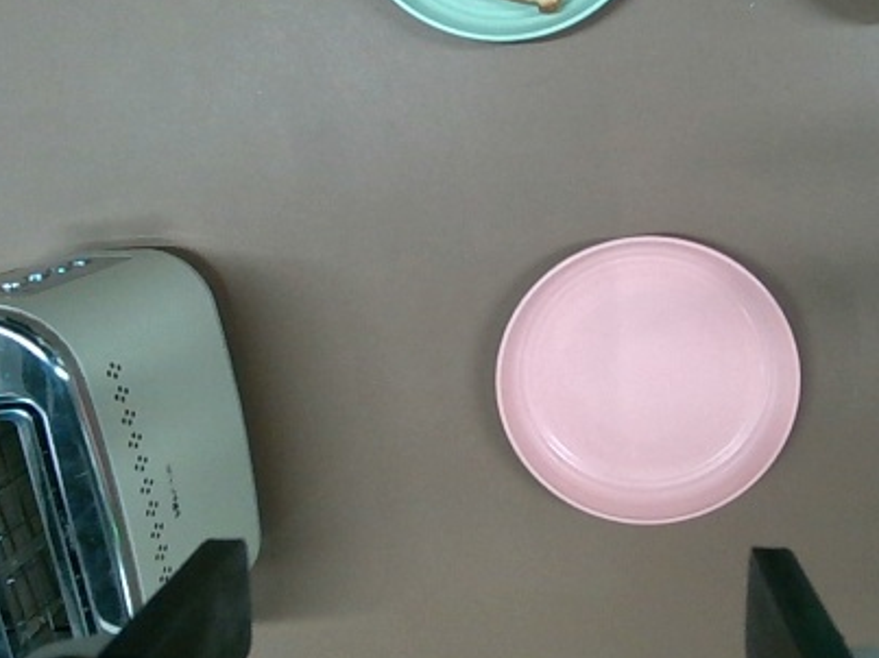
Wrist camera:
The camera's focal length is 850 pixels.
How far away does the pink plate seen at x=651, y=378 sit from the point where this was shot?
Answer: Approximately 57.5 cm
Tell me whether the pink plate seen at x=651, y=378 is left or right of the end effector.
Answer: Right
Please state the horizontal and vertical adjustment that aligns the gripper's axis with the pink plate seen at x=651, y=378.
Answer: Right by 7.5 cm; down by 4.5 cm
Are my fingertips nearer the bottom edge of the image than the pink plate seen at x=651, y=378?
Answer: Yes
